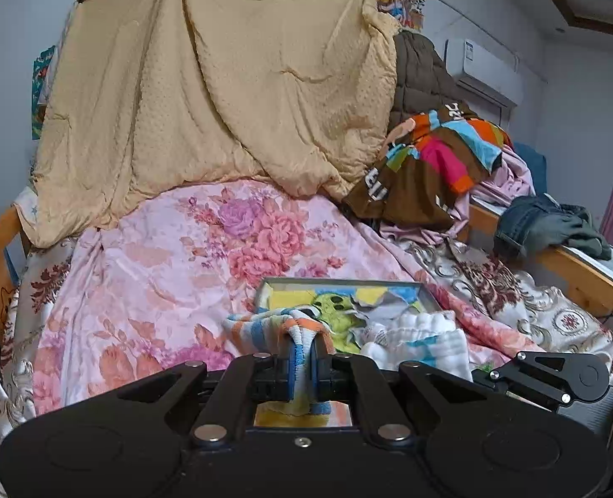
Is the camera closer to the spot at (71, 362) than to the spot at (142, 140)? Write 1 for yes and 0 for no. 1
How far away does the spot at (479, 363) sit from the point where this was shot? 0.434 meters
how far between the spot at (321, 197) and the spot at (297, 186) 0.092 meters
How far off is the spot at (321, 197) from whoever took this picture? 0.915 meters
